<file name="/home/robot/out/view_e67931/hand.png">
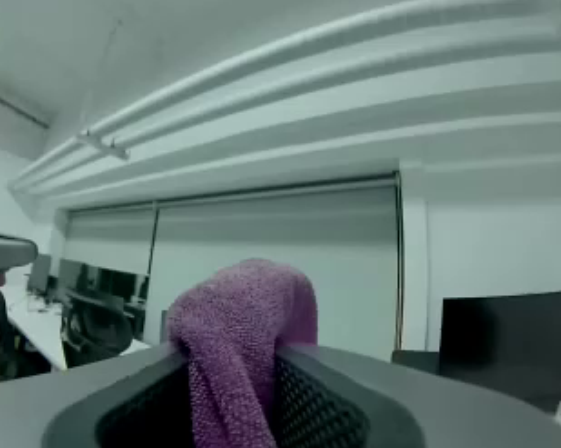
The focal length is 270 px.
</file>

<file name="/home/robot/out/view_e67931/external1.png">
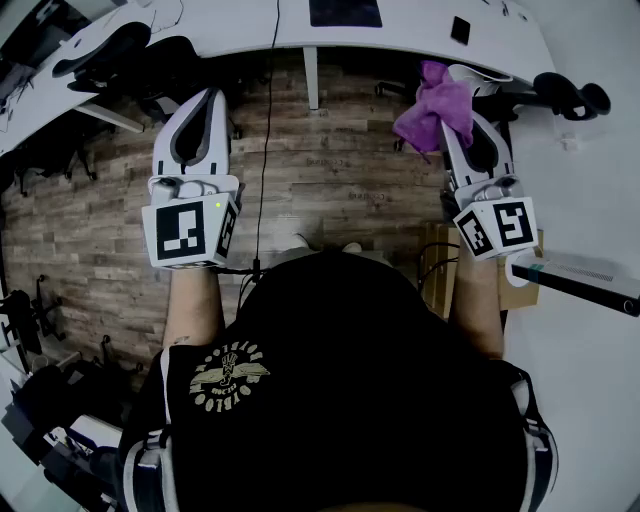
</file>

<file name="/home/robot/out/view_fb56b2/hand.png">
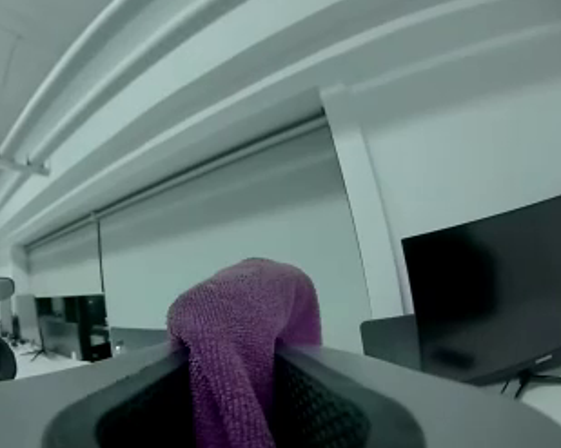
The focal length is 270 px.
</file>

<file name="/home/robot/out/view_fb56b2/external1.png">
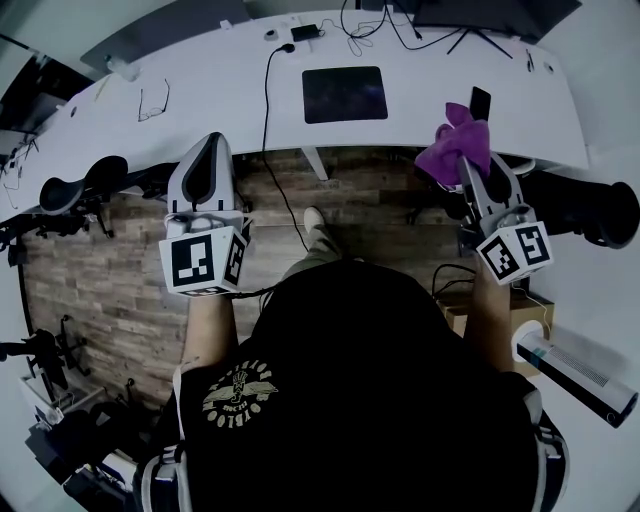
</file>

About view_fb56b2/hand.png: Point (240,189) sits 127 centimetres from the camera.
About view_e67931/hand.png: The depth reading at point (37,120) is 282 centimetres.
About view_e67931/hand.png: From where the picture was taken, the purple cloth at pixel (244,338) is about 9 centimetres away.
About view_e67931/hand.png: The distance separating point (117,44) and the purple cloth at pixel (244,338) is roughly 301 centimetres.
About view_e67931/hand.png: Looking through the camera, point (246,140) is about 148 centimetres away.
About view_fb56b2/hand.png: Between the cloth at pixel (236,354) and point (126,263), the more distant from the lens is point (126,263).
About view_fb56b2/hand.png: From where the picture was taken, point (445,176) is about 77 centimetres away.
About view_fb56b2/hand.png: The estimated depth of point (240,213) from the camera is 127 centimetres.
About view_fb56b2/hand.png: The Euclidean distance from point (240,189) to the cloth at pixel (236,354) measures 121 centimetres.
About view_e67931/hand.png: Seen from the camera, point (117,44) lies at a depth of 201 centimetres.
